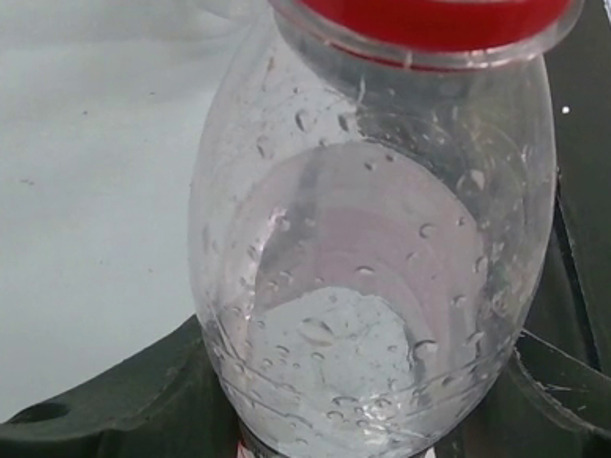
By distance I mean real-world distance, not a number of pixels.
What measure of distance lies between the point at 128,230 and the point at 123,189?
0.067ft

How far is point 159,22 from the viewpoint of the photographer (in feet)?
1.049

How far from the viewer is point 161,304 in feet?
0.990

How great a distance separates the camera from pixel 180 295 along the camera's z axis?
30.3 cm

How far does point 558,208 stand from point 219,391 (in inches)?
10.02

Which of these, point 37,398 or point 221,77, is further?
point 221,77

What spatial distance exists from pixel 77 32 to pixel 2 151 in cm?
7.0

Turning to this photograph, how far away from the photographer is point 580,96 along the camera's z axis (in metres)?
0.321

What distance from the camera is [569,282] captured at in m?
0.309

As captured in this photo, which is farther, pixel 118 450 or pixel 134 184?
pixel 134 184

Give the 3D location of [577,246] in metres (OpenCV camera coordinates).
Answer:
(0.142, 0.009, 0.311)

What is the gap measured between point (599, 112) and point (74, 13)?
0.279 m

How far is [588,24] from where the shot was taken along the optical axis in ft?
1.072

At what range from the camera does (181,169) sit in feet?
1.021

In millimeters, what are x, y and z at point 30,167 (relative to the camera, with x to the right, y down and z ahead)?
(-131, -30, 307)

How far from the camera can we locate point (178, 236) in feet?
1.004

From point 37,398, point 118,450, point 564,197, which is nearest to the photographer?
point 118,450

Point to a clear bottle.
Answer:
(380, 236)
